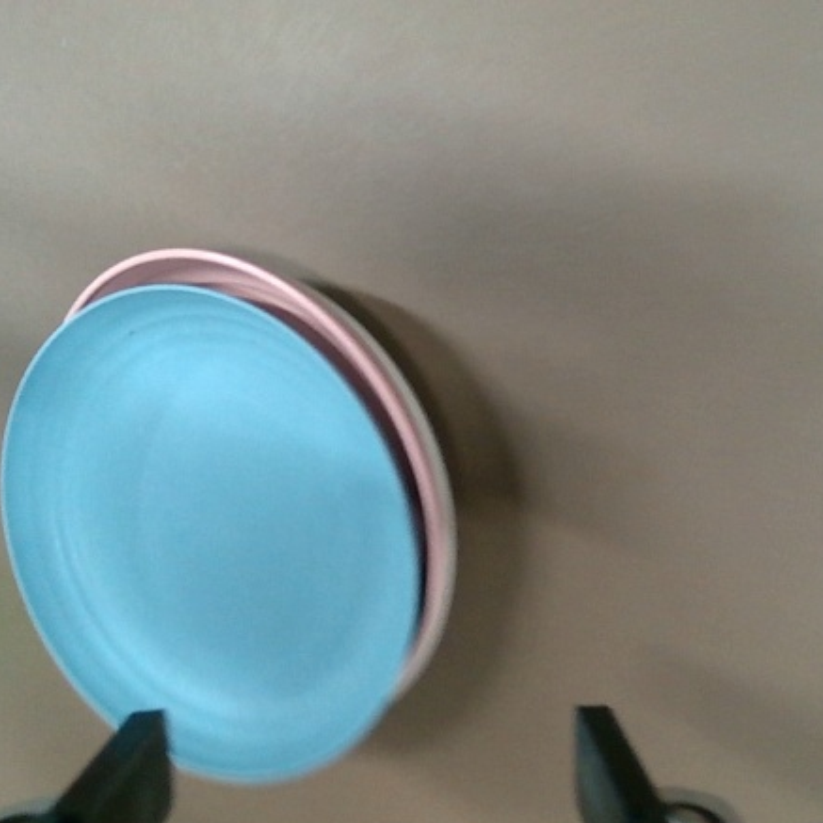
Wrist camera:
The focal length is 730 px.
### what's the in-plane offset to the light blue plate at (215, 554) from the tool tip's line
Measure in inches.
2.9 to the left, 0.1 up

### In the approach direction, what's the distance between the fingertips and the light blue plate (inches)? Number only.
5.6

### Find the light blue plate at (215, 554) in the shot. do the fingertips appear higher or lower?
lower

